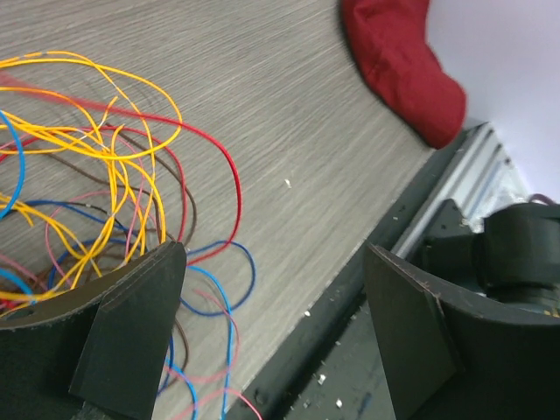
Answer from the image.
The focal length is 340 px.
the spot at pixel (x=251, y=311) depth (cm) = 27.0
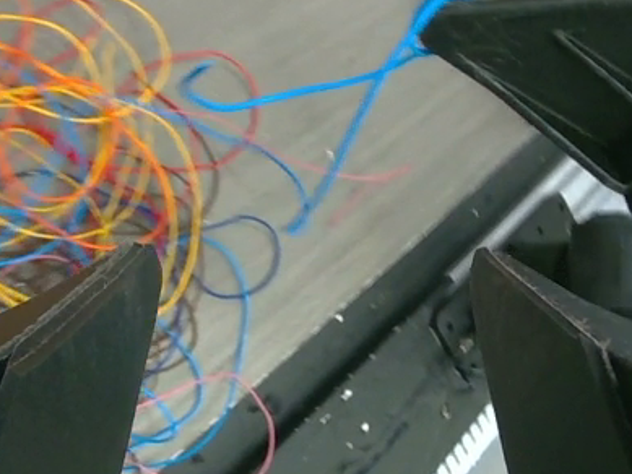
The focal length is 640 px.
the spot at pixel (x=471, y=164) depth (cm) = 55.1
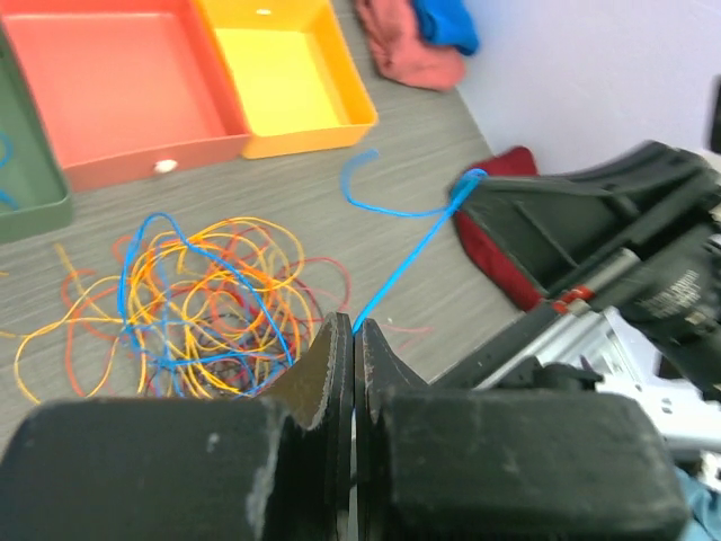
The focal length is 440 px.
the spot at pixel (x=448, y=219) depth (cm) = 67.8
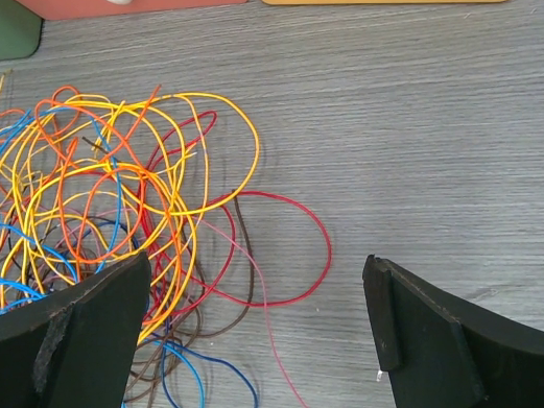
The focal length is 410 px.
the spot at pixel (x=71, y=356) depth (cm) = 9.0
